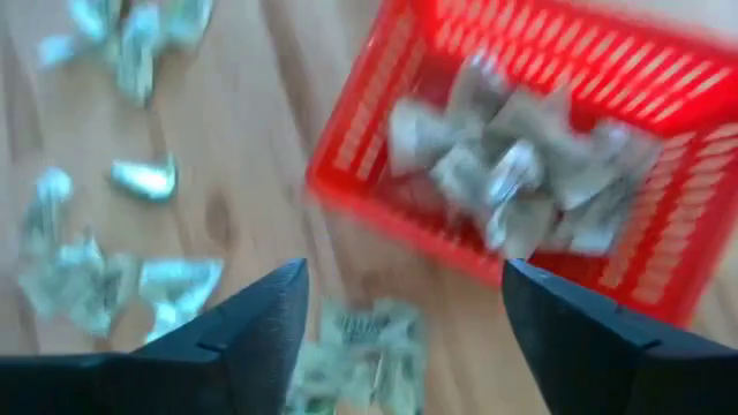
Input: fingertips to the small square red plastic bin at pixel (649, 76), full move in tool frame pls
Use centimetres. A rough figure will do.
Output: 10 centimeters right, 5 centimeters up and 7 centimeters forward
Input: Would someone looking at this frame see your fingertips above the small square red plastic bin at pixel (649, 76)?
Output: no
